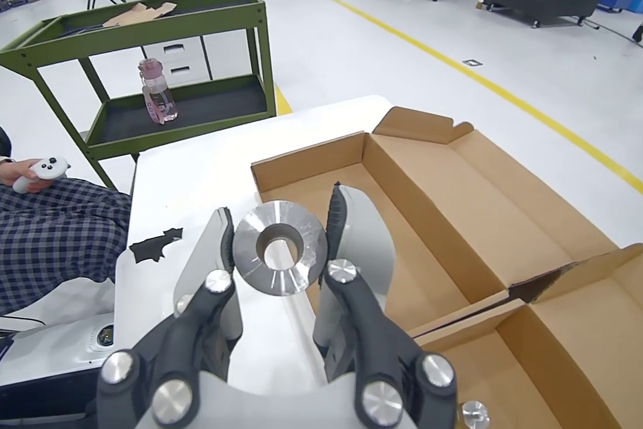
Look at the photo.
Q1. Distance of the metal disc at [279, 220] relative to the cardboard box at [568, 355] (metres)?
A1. 0.316 metres

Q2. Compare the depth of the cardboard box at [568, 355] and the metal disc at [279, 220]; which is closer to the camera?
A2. the metal disc

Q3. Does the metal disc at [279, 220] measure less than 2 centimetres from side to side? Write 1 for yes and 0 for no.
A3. 0

